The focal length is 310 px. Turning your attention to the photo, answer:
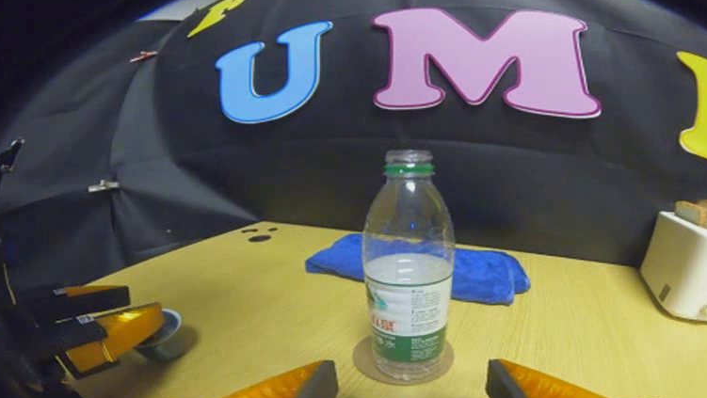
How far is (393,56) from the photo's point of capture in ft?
1.75

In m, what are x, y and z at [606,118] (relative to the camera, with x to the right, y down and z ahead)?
(0.395, -0.194, 0.378)

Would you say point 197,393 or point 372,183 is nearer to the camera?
point 197,393

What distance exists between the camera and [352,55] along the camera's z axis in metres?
0.57

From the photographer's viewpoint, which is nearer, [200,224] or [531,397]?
[531,397]

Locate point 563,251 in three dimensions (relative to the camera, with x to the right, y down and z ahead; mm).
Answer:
(397, 90, 487)

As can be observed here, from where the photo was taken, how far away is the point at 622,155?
1.242 feet

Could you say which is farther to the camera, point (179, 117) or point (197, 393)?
point (179, 117)

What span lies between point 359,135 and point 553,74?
38.5cm

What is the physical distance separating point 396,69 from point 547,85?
0.864 ft

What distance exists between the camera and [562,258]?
485 millimetres

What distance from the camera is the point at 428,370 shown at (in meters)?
0.21

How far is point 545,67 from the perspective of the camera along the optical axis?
405 millimetres

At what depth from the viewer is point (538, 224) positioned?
1.637 ft

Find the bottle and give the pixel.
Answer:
(409, 266)

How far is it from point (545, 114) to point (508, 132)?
0.250ft

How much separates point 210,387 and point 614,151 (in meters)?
0.66

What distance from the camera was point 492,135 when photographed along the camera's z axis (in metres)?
0.49
